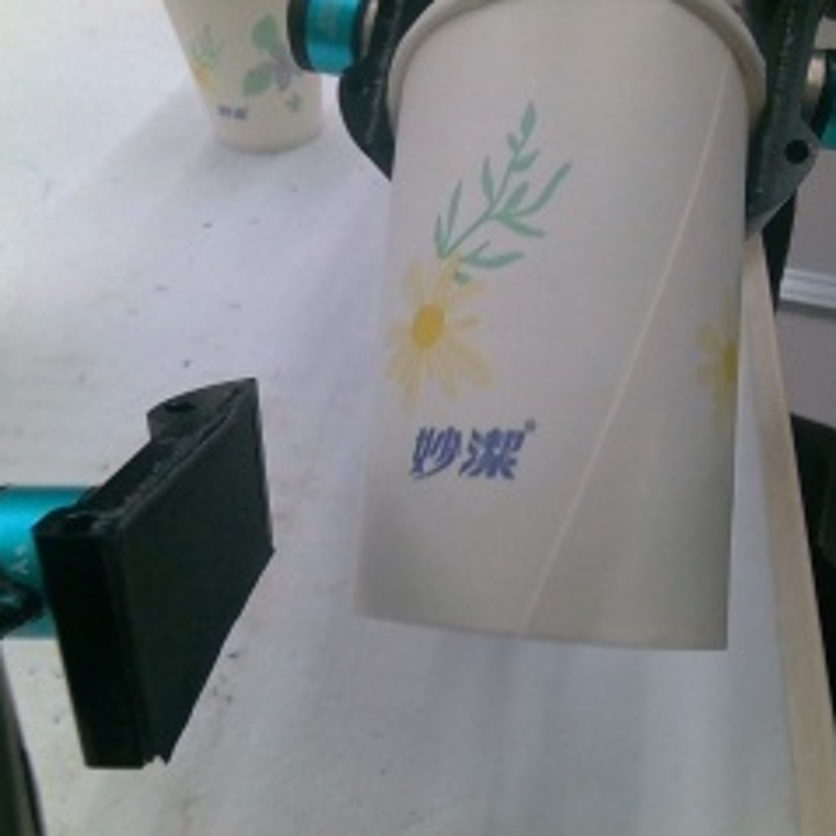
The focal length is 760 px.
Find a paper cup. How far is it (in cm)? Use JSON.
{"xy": [578, 99], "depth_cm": 9.4}
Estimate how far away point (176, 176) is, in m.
0.35
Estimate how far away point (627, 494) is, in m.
0.09
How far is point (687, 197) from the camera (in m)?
0.10
